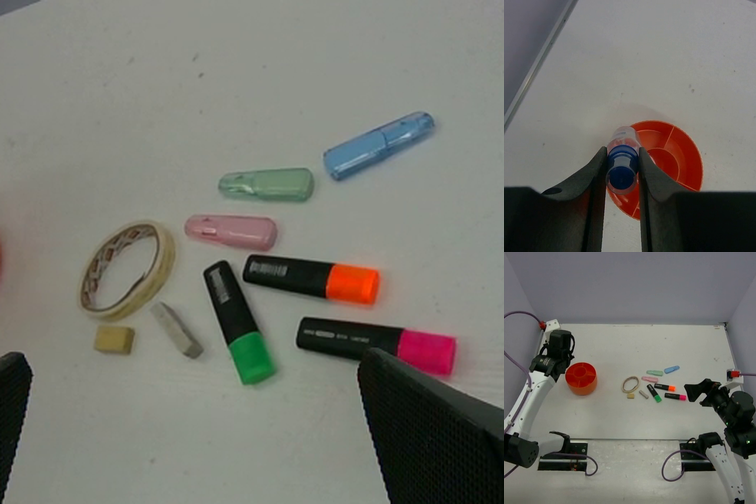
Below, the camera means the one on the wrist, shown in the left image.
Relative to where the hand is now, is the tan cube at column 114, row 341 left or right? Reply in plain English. Left, judging by the image.
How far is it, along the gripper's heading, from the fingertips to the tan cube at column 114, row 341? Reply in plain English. Approx. 18.9 cm.
